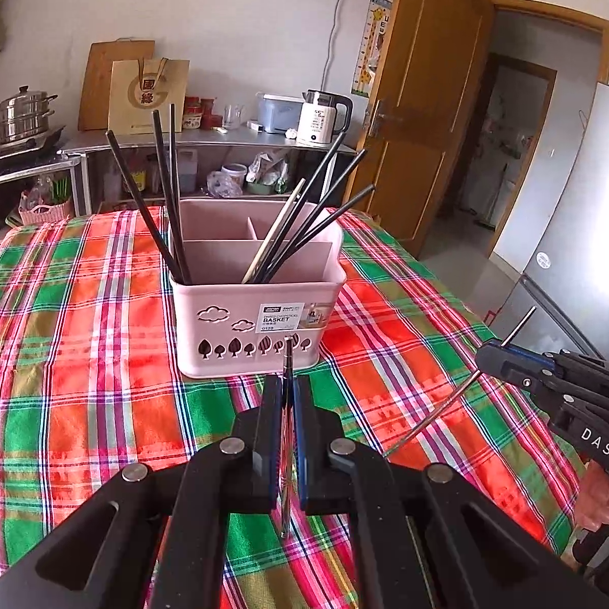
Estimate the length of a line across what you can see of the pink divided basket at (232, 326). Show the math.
Actual span ≈ 13.8 cm
Edges: (173, 288), (340, 288)
Apparent span = 340 - 173 = 167 px
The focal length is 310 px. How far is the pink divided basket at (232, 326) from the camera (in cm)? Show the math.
Depth = focal length × actual span / apparent span = 310 × 13.8 / 167 = 25.6 cm
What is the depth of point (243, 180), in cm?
148.8
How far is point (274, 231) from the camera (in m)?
0.232
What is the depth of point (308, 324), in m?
0.291
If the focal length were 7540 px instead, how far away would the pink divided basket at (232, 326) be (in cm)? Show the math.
Depth = focal length × actual span / apparent span = 7540 × 13.8 / 167 = 623.1 cm
